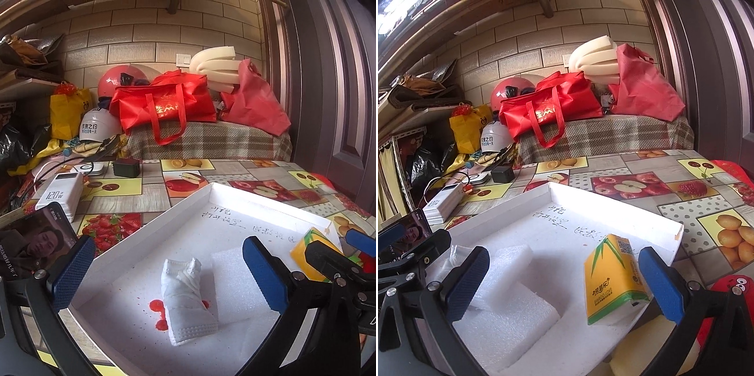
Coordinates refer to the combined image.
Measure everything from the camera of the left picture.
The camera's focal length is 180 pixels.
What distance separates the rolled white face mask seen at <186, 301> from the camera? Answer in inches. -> The camera is 4.8 in from the rolled white face mask seen at <186, 301>.
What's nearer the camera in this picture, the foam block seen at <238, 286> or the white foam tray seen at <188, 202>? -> The foam block, by the look of it.
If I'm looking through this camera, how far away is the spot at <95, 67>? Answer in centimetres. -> 73.3 cm from the camera.
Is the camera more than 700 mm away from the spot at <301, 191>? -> no
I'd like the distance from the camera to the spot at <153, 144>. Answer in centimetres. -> Roughly 66.4 cm from the viewpoint.
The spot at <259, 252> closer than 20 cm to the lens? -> yes
